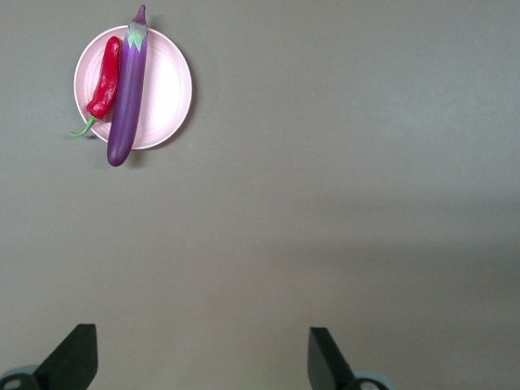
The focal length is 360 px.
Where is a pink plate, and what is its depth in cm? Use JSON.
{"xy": [168, 80], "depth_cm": 60.7}
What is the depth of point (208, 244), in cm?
65.9
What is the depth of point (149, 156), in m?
0.64
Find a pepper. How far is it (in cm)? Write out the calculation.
Position in the image: (106, 91)
Edges: (86, 133), (122, 43)
Apparent size = √((122 - 86)² + (133 - 43)²) = 97 px
Real size ≈ 15.7 cm
Distance = focal length × real size / apparent size = 360 × 15.7 / 97 = 58.3 cm
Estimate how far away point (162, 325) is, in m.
0.69
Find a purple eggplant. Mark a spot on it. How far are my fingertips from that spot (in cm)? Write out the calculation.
Where the fingertips would meet: at (203, 348), depth ≈ 16.4 cm
Purple eggplant: at (126, 106), depth ≈ 56.6 cm
Ahead = object depth - fingertip depth = 56.6 - 16.4 = 40.2 cm
Right of the fingertips ≈ -14.6 cm
Down from the fingertips ≈ -22.9 cm
Distance = √(ahead² + right² + down²) = √(40.2² + (-14.6)² + (-22.9)²) = 48.5 cm
